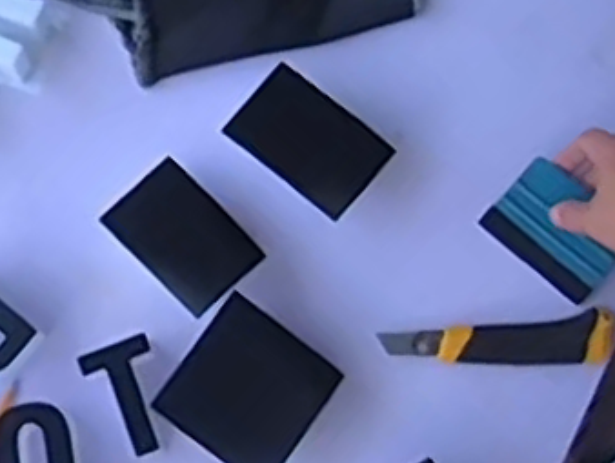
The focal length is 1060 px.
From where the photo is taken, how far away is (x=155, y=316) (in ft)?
2.54

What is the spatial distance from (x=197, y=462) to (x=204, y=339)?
0.09m

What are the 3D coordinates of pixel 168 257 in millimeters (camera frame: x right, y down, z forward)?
(-100, 19, 757)

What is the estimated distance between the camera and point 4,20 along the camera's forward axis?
0.81 meters

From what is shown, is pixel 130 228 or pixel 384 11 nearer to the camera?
pixel 130 228

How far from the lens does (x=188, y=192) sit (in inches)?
30.35

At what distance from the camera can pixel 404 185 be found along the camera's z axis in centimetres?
82.2

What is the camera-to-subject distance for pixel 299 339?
765 millimetres

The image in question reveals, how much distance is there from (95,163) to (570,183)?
363 millimetres

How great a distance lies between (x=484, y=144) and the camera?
2.712 feet

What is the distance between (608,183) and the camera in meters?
0.73

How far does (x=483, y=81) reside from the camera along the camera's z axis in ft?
2.73

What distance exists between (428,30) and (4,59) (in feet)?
1.08

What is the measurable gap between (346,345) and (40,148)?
0.922 ft

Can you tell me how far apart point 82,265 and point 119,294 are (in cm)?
3.8

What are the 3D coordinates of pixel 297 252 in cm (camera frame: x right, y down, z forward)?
(-0.8, 1.6, 79.5)

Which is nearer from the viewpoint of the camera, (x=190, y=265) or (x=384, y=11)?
(x=190, y=265)

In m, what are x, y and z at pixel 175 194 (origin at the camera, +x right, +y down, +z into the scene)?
(-0.096, -0.027, 0.766)

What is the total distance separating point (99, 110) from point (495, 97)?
1.015ft

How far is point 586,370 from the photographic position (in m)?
0.78
